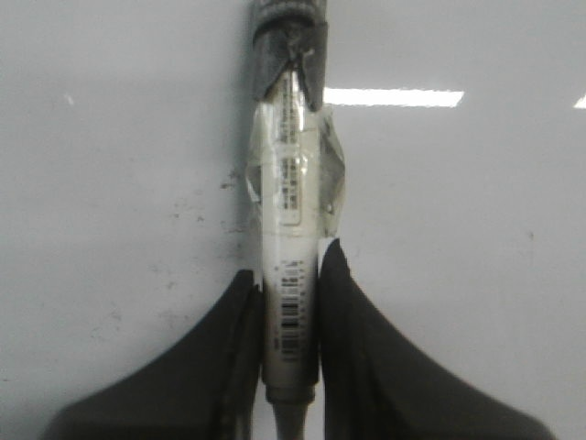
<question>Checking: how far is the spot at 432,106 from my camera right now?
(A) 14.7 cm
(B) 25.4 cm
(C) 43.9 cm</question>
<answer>(A) 14.7 cm</answer>
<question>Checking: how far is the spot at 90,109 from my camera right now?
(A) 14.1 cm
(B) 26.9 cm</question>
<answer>(A) 14.1 cm</answer>
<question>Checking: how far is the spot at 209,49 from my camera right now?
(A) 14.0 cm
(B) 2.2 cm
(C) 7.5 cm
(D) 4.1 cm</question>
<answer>(A) 14.0 cm</answer>
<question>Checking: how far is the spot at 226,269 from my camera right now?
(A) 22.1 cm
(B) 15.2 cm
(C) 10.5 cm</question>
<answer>(B) 15.2 cm</answer>
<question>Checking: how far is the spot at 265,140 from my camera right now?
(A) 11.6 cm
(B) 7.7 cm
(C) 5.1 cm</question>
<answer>(A) 11.6 cm</answer>
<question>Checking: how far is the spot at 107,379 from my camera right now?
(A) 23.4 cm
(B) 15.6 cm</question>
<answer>(B) 15.6 cm</answer>
